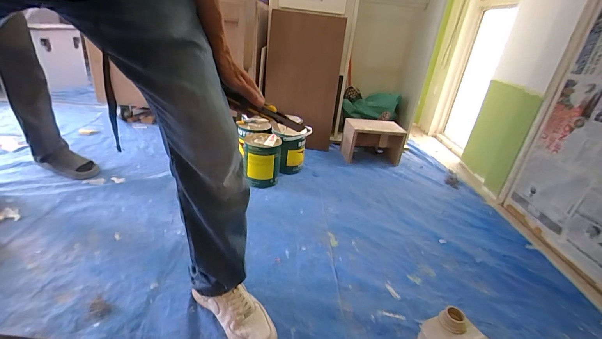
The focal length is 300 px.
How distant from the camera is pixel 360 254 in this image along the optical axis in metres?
1.030

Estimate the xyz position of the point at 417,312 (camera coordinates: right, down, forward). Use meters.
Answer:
(0.328, 0.400, 0.832)

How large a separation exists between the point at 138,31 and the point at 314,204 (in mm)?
973

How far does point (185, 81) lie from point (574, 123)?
1.597 metres

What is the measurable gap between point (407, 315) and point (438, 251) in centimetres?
36.4

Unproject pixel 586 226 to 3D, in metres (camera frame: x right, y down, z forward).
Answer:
(1.099, 0.220, 1.143)

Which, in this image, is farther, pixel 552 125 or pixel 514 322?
pixel 552 125

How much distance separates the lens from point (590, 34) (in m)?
1.101

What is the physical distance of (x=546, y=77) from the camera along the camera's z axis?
134.3cm

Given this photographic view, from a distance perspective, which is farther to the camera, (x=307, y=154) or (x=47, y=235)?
(x=307, y=154)

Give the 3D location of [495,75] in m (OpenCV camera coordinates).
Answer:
(1.058, -0.508, 1.614)

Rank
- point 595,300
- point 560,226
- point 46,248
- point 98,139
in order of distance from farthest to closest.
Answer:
1. point 98,139
2. point 560,226
3. point 595,300
4. point 46,248

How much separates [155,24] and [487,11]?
2366 millimetres

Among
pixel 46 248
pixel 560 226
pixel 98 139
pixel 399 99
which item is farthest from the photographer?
pixel 399 99

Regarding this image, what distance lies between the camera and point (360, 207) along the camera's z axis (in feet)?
4.297

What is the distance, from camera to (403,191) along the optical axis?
59.54 inches

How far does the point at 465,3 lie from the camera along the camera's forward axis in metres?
2.174

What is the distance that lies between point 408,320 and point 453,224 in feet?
2.196

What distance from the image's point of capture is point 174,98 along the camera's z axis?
46.0 cm

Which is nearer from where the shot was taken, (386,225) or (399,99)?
(386,225)

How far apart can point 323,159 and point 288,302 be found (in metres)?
1.006

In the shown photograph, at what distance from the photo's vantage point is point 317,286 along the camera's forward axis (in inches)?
34.45

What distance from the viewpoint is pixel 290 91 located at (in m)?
1.756
